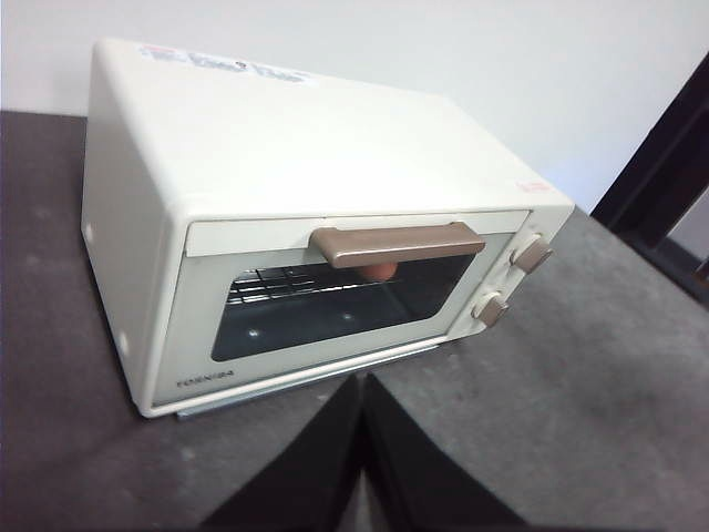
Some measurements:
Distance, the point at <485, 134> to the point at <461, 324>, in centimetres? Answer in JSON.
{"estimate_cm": 20.0}
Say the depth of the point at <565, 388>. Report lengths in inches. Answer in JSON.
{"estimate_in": 23.3}
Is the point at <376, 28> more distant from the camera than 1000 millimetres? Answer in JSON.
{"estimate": false}
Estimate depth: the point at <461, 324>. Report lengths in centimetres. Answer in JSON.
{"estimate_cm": 52.3}
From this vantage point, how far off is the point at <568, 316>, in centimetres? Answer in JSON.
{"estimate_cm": 72.3}
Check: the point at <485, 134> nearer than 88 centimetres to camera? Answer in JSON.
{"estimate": true}
